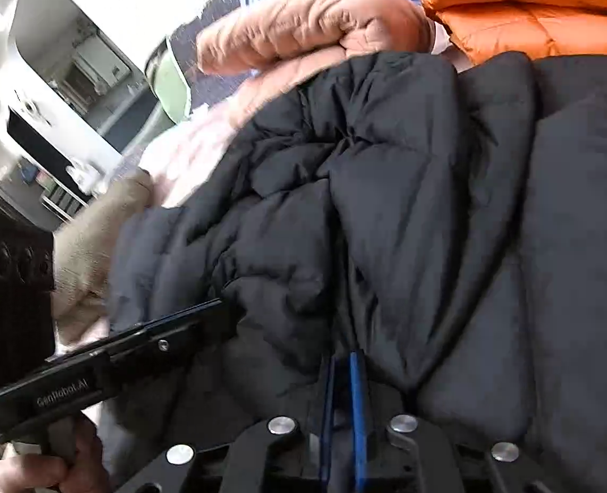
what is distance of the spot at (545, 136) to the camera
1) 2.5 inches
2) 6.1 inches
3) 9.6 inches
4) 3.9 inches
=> 4
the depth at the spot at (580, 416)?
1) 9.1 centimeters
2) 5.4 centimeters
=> 2
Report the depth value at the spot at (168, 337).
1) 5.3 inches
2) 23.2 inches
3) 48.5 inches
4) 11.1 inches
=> 1
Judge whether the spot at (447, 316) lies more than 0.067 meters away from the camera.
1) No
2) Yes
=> 2
